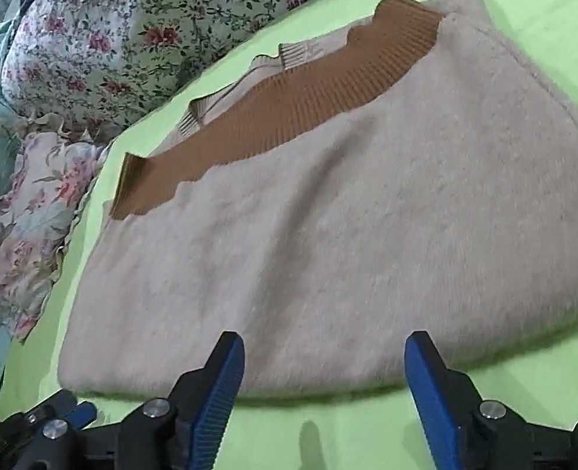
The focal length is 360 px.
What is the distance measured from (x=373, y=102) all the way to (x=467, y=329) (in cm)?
16.0

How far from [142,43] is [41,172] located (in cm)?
34.2

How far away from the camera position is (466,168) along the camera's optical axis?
146 millimetres

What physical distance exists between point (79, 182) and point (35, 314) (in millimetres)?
270

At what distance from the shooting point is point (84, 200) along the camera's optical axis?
599mm

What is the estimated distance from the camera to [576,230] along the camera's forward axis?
9.4 centimetres

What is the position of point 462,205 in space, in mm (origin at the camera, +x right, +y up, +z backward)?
(74, 13, -141)

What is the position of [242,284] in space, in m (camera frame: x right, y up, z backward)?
(-0.026, -0.027, -0.199)

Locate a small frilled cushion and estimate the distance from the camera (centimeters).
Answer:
(28, 218), 56.1 centimeters

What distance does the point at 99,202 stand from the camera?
21.01 inches

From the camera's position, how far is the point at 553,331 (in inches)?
3.90

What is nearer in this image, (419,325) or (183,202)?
(419,325)

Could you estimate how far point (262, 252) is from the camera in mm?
201

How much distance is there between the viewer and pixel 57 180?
1.929 feet

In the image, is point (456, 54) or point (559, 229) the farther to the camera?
point (456, 54)

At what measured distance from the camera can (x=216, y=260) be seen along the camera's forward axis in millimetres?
228

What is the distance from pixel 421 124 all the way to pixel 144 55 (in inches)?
18.34

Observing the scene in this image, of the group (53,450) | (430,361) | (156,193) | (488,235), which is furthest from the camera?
(156,193)
